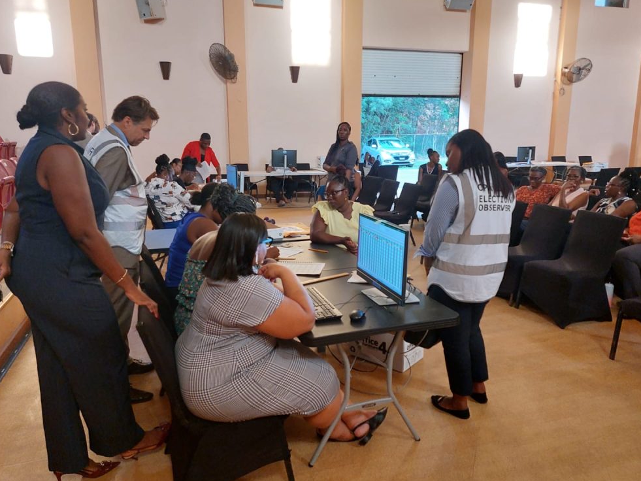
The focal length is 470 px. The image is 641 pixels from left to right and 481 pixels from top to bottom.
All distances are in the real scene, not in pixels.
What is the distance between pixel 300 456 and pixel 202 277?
892mm

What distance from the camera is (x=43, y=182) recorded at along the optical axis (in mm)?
1525

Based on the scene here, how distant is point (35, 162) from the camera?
1.53 metres

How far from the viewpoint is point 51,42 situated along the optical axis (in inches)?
313

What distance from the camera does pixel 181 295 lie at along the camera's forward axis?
85.1 inches

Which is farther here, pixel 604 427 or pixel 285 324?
pixel 604 427

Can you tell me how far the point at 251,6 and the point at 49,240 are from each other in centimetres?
848

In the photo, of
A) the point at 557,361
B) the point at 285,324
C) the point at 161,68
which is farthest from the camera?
the point at 161,68

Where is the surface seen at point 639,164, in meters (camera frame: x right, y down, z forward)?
(8.03, -1.92, 12.01)

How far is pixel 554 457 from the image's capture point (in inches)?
81.5

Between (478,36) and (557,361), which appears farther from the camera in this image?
(478,36)

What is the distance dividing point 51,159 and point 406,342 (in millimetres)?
2010

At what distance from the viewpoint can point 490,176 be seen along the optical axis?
2108 millimetres

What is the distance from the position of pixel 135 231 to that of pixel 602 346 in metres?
2.99

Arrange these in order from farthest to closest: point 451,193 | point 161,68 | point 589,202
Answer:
1. point 161,68
2. point 589,202
3. point 451,193

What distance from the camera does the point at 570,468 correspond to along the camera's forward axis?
200 cm

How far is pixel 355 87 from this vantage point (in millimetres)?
9596

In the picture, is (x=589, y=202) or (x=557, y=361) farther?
(x=589, y=202)

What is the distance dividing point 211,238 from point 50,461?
105cm

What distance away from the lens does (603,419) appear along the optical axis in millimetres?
2342

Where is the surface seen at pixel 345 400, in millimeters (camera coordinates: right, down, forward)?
(110, 696, 2058)

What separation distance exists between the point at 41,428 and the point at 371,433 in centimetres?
158

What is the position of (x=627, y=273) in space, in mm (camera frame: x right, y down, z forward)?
(2361, 253, 3670)
